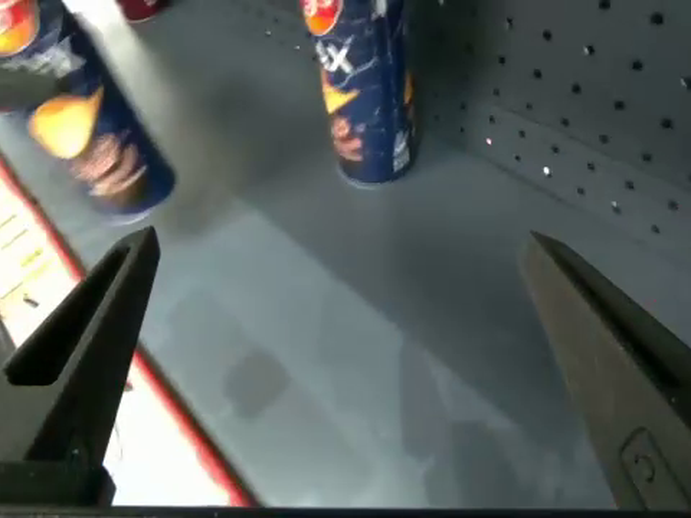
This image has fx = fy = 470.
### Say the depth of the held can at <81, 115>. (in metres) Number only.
0.266

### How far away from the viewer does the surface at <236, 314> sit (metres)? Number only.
0.352

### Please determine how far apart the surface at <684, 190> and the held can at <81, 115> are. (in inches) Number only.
13.9

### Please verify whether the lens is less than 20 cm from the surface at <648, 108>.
No.

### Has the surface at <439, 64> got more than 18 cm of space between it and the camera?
Yes.

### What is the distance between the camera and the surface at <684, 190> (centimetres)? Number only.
28.3

